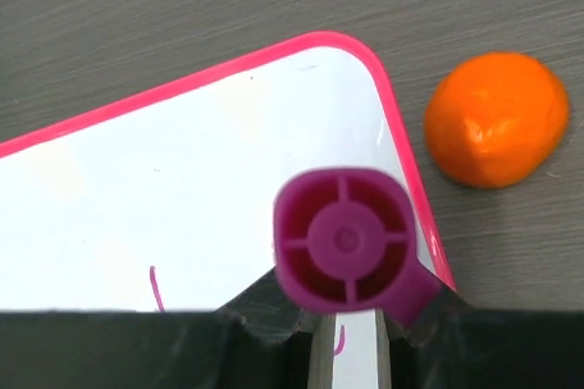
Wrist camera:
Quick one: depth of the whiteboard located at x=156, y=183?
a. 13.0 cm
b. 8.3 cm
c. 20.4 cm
c
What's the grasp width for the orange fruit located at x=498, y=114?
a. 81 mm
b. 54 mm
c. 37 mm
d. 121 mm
a
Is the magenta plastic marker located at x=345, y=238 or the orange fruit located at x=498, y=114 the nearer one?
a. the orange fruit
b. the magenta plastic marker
b
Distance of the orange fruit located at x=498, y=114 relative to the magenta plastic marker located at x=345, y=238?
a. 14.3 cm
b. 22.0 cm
b
